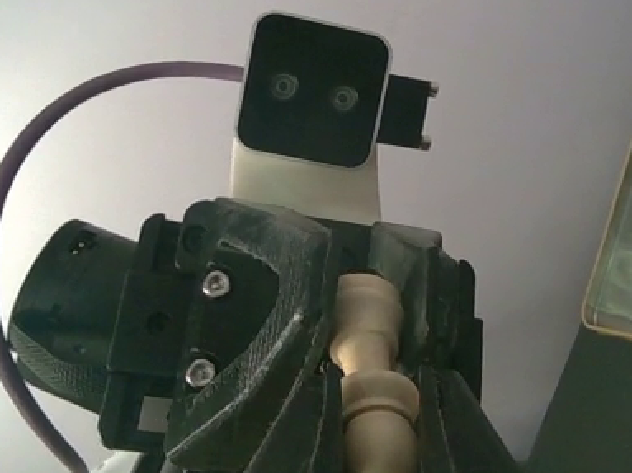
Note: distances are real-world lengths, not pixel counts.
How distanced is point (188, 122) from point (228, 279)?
0.544 m

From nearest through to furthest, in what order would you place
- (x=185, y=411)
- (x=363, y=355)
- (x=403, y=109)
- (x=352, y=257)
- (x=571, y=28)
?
(x=363, y=355) < (x=185, y=411) < (x=352, y=257) < (x=403, y=109) < (x=571, y=28)

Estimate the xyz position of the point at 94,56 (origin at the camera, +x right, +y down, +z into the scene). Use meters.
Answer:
(-0.232, -0.190, 0.682)

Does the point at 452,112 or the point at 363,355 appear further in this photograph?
the point at 452,112

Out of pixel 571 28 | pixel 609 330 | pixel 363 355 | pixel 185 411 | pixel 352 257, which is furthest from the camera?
pixel 571 28

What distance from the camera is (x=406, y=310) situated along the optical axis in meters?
0.121

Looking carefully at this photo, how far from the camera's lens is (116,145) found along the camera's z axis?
679 mm

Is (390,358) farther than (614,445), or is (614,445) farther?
(614,445)

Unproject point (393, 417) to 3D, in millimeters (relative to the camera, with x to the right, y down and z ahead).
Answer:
(10, 24, 87)

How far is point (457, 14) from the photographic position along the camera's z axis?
671 millimetres

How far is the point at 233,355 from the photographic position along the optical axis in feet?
0.508

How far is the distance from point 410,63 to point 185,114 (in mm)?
243

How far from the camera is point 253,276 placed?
0.158m

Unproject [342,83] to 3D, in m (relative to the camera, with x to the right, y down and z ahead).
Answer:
(0.008, -0.046, 0.192)

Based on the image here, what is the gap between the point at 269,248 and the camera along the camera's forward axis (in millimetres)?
127

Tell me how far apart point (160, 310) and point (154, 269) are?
12 mm

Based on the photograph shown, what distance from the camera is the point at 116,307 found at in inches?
9.65

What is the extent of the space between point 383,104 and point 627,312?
1.330ft

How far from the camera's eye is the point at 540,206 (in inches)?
27.20

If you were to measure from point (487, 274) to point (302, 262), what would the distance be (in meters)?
0.624

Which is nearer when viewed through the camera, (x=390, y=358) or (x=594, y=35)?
(x=390, y=358)

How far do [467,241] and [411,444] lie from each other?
2.070 ft

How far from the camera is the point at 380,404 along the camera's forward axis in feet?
0.290
